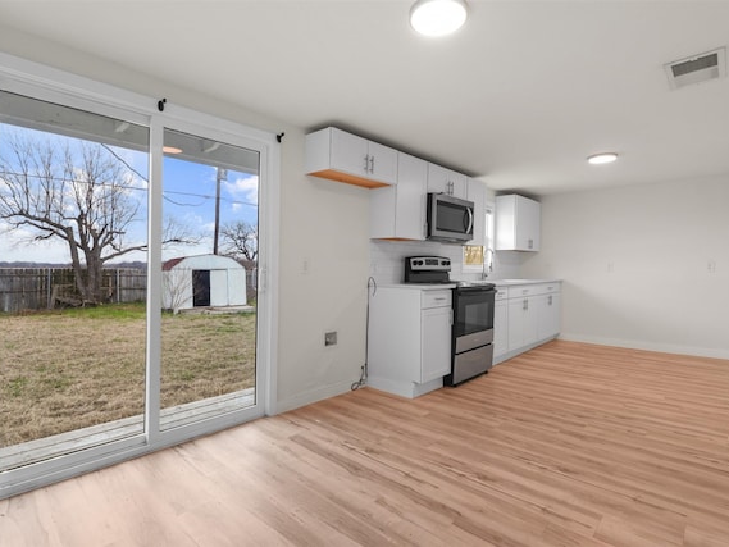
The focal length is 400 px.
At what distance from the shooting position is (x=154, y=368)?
2.52 m

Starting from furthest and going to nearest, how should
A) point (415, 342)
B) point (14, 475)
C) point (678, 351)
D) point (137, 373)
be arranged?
point (678, 351) > point (415, 342) > point (137, 373) > point (14, 475)

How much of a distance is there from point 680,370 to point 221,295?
4733 millimetres

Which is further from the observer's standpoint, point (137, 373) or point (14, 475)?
point (137, 373)

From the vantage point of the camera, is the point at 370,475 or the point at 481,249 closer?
the point at 370,475

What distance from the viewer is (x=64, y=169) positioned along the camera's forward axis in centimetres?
227

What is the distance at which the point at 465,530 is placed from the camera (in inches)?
67.5

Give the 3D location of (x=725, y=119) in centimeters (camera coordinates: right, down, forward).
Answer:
(270, -115, 292)

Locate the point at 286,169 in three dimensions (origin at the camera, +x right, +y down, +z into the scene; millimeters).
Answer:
(-603, -807, 3163)

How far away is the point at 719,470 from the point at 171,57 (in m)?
3.80

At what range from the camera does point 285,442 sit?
260cm

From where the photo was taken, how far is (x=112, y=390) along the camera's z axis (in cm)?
249

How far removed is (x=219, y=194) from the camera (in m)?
2.93

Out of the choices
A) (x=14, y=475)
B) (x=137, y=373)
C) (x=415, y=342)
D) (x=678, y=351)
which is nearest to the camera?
(x=14, y=475)

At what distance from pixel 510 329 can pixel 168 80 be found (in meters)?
4.13

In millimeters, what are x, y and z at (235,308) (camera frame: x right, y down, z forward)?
(-951, 255, 3018)

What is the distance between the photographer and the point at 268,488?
6.77 ft

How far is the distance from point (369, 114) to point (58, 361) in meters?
2.50

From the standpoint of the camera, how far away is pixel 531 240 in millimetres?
5961

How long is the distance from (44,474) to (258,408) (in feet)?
4.09

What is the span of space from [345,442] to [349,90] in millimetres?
2254

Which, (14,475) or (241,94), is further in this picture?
(241,94)

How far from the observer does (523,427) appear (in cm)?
281
